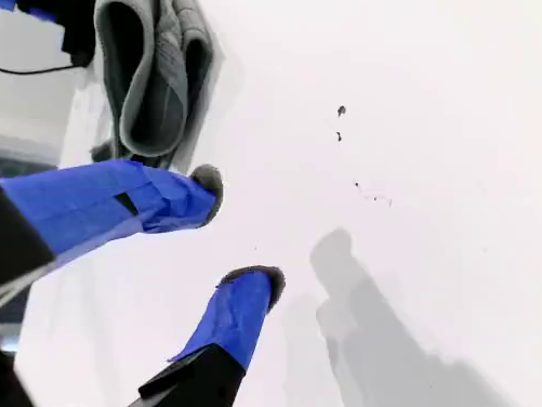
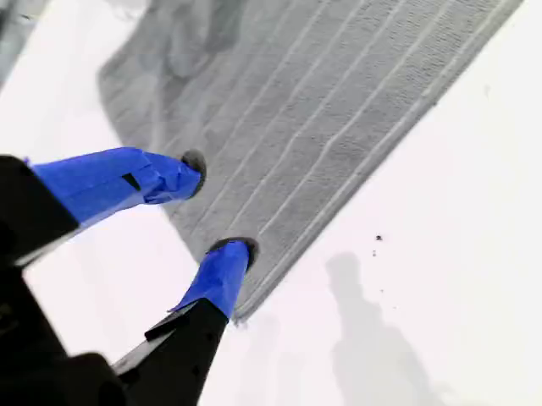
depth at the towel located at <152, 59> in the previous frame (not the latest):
246 millimetres
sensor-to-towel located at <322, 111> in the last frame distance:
238 millimetres
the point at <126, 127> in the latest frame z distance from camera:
375 millimetres
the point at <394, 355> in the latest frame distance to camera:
190 millimetres
